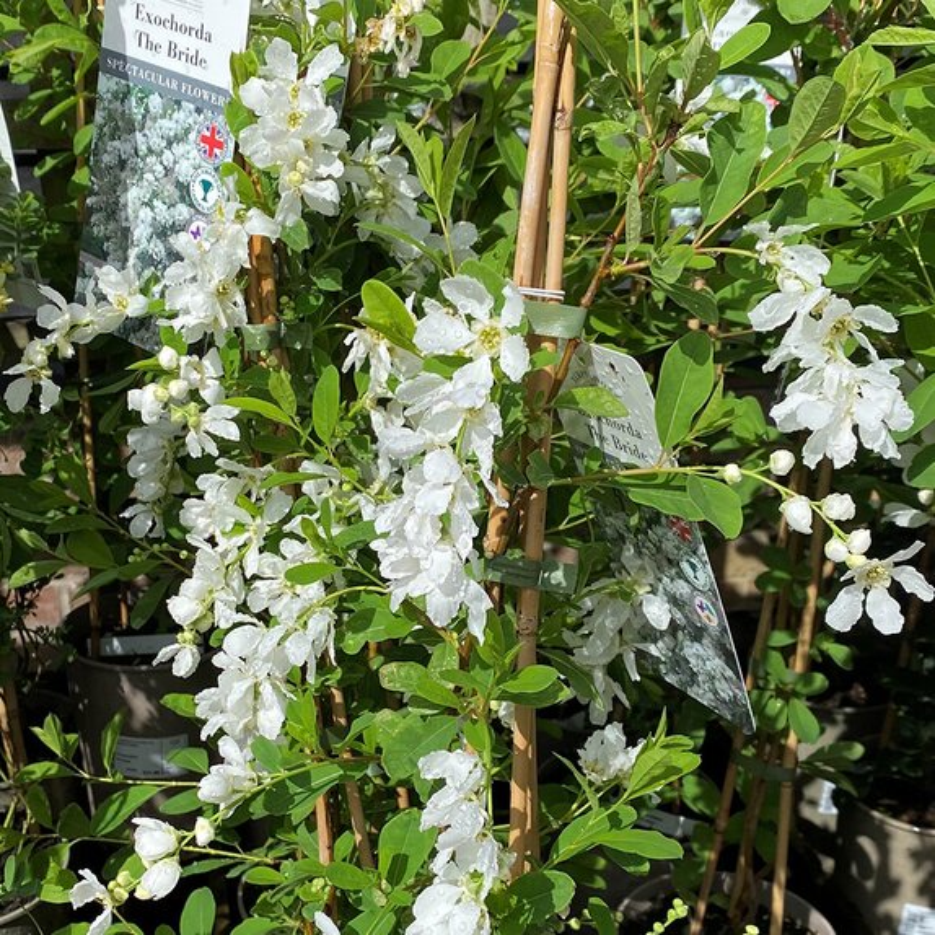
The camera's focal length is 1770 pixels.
range the green leaf at (732, 160) to the white flower at (846, 409)	10 cm
the green leaf at (732, 160) long side	4 cm
the white flower at (846, 409) width across	4 cm
camera-to-flower cluster at (440, 442) distance	52 cm
estimated 3D distance, the flower cluster at (440, 442) to the label clipped to cane at (658, 544)	12 cm
real length of the label clipped to cane at (658, 544)	14 cm
the green leaf at (732, 160) depth	59 cm
